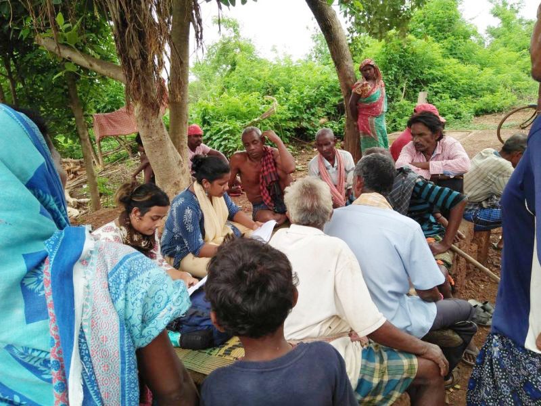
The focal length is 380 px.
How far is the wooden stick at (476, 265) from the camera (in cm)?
308.0
